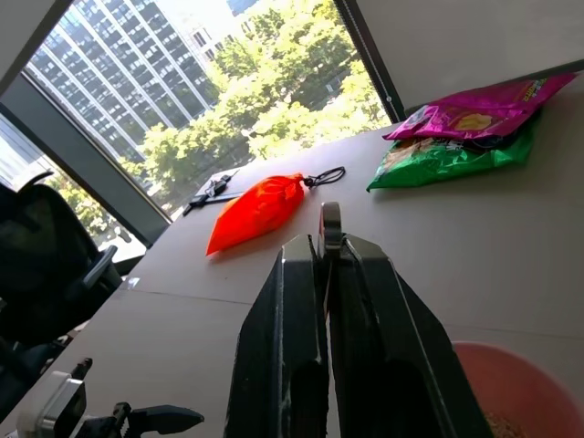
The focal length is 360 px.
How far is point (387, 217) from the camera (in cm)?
48.5
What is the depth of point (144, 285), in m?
0.76
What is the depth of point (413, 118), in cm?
54.1
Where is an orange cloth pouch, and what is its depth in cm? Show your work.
Pixel: (270, 203)
Opposite edges: (257, 183), (283, 224)
Apparent span = √((283 - 257)² + (224 - 183)²) = 49 px
Real span ≈ 8.1 cm
Distance = focal length × real span / apparent span = 360 × 8.1 / 49 = 59.5 cm
